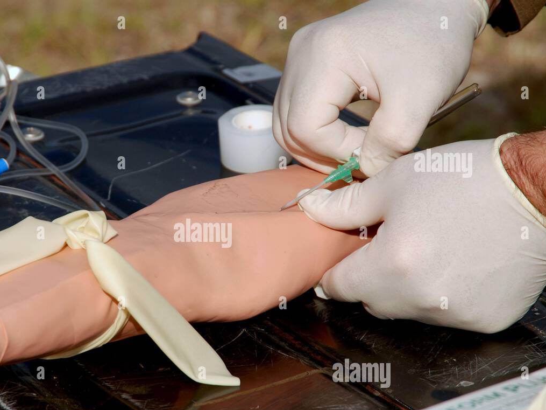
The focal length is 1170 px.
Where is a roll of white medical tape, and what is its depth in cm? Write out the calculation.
Position in the image: (249, 139)
Edges: (232, 109), (266, 169)
Apparent size = √((266 − 232)² + (169 − 109)²) = 69 px
True size ≈ 6.2 cm
Distance from the camera = focal length × true size / apparent size = 1170 × 6.2 / 69 = 105.1 cm
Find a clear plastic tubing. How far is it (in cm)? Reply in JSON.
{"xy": [6, 113], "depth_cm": 106.9}
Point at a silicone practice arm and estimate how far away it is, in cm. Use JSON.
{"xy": [154, 254], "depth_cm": 84.9}
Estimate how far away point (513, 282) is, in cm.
87.2
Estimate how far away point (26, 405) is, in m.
0.800
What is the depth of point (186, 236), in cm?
87.6
